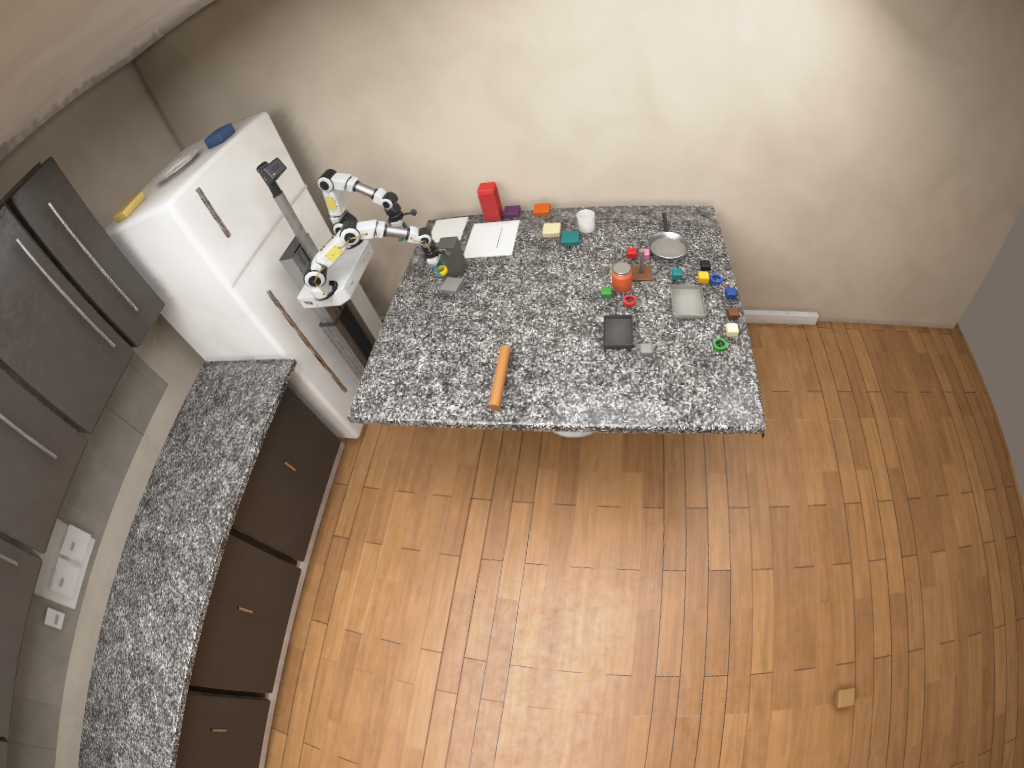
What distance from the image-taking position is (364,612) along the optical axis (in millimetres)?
2257

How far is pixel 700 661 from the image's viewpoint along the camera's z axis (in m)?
1.799

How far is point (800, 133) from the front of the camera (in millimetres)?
1741

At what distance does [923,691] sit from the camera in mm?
1302

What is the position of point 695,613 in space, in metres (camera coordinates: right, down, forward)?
(0.907, 1.134, 1.944)

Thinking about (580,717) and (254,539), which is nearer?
(580,717)

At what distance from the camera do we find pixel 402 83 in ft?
6.231

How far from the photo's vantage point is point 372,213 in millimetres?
2634

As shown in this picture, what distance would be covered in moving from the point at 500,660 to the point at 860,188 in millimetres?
3178

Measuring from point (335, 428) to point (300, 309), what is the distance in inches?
34.67

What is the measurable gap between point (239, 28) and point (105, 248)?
132.6cm

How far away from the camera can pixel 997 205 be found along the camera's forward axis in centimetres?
153.4

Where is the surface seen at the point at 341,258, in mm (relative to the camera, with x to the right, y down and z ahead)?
(-838, -617, 2089)

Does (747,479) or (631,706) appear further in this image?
(747,479)

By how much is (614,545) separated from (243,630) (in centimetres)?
198.1

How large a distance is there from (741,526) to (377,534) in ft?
6.728

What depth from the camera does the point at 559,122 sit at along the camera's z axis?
2004mm

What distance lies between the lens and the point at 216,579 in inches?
66.74

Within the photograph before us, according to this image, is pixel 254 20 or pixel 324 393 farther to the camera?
pixel 324 393

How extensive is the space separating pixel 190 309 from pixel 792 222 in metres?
3.347

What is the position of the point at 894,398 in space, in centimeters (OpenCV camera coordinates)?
(253.0, 9.6, 229.0)
